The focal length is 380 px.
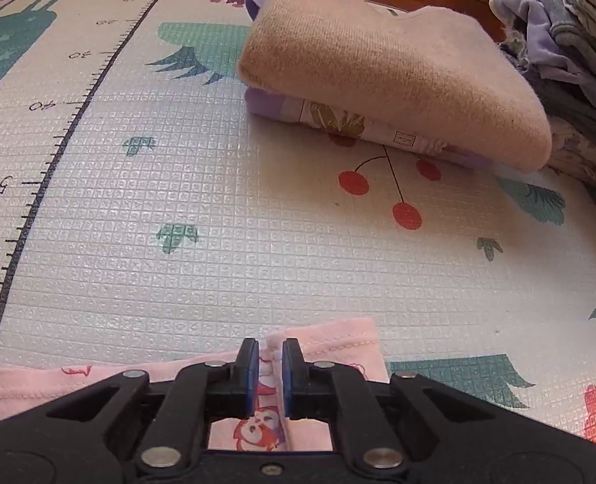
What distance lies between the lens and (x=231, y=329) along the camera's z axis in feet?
0.62

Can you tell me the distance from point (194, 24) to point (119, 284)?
366mm

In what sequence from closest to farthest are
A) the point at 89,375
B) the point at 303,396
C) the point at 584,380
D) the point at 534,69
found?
the point at 303,396, the point at 89,375, the point at 584,380, the point at 534,69

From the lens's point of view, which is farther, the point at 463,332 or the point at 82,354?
the point at 463,332

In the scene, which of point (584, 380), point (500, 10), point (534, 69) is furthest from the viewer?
point (500, 10)

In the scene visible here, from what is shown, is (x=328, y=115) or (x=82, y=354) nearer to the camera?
(x=82, y=354)

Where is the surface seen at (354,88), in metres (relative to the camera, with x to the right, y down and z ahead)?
(0.039, -0.103, 0.235)

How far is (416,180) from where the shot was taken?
291 mm

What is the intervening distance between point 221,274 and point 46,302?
0.10 m

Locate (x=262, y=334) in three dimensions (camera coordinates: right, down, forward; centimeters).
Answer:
(-1.9, 4.8, 19.1)

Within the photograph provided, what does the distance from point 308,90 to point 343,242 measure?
0.345 feet

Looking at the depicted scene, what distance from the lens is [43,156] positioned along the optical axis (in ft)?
0.76

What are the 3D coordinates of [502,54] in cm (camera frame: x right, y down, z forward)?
(21.1, -19.3, 30.7)

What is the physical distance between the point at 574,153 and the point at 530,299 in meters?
0.24

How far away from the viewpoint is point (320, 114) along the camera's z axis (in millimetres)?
278

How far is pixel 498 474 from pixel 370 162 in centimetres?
26.6

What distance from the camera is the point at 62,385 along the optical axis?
145 millimetres

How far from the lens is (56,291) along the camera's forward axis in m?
0.18

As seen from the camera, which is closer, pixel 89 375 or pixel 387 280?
pixel 89 375

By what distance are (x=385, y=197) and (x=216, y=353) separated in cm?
16.7

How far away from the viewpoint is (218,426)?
155 millimetres

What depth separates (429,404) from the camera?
7.6 cm

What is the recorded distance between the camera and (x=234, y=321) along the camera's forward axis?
192 millimetres
